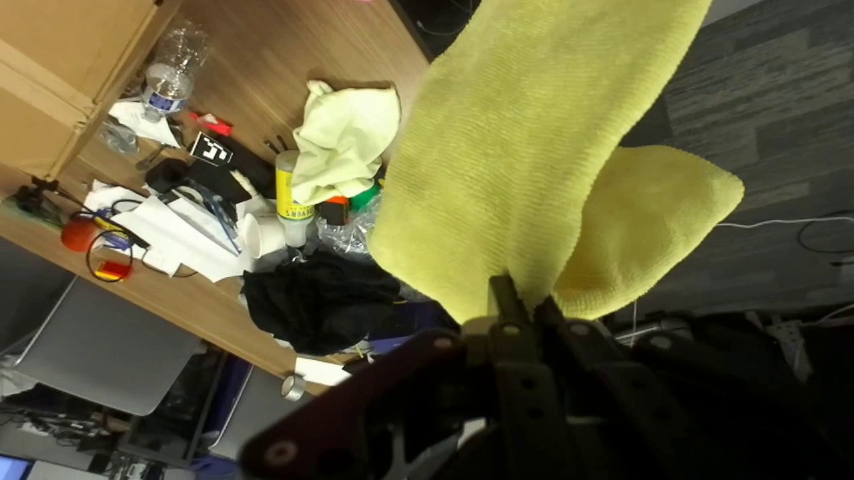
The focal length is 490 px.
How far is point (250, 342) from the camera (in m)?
1.650
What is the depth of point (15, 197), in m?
1.054
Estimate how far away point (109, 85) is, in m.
0.479
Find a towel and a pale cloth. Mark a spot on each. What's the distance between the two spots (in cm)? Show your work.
Towel: pixel (494, 167), depth: about 16.7 cm
Pale cloth: pixel (347, 141), depth: about 81.4 cm
Offset across the image: about 21.4 cm
Depth offset = 81.4 - 16.7 = 64.7 cm
Distance = sqrt(offset across the image^2 + depth offset^2) = sqrt(21.4^2 + 64.7^2) = 68.1 cm
